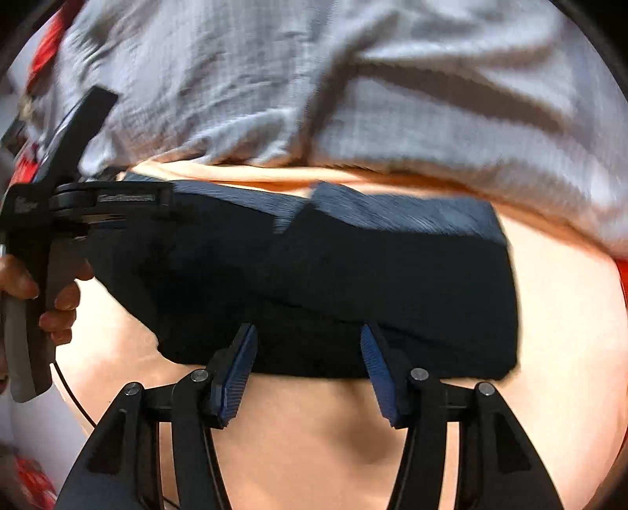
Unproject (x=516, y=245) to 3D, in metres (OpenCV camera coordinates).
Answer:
(0.235, -0.018, 0.199)

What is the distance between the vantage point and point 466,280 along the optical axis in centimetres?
19.2

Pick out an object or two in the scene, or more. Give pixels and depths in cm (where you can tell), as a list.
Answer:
- waistband (393, 214)
- pants (353, 275): 21.3 cm

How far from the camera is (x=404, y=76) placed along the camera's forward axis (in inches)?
6.35

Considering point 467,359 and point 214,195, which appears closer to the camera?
point 467,359

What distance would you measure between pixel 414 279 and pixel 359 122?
0.168m

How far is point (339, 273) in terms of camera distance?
0.707ft

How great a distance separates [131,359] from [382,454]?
0.253m

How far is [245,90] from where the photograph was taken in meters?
0.230

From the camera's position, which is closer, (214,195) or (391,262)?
(391,262)

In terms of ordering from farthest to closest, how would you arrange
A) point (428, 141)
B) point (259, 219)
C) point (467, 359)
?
point (259, 219), point (428, 141), point (467, 359)

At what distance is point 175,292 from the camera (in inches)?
8.75

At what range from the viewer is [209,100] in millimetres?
243

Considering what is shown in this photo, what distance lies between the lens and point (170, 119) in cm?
27.2

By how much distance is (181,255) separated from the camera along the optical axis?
244mm

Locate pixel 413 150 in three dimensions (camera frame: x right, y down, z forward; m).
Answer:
(0.107, -0.113, 0.212)

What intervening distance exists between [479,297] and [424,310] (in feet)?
0.199

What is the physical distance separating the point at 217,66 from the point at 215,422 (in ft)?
1.118
